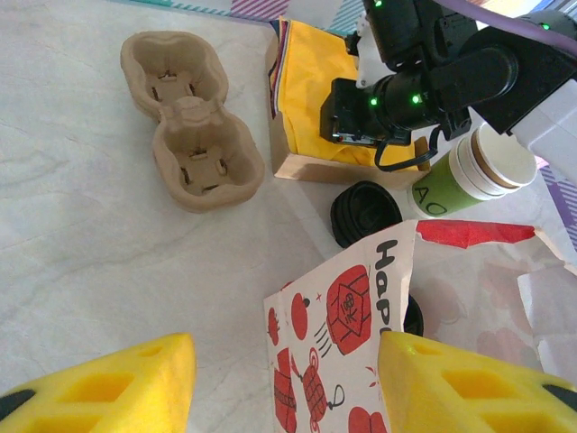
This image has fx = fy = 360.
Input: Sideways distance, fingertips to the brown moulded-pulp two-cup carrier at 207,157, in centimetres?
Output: left 8.7 centimetres
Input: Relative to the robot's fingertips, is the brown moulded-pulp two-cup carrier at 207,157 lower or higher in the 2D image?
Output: higher
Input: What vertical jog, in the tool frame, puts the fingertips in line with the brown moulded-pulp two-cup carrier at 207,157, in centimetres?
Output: down 4.4 centimetres
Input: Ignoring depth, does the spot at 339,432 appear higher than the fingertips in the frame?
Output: no
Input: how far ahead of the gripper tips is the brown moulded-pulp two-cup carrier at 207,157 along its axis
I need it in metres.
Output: approximately 0.328 metres
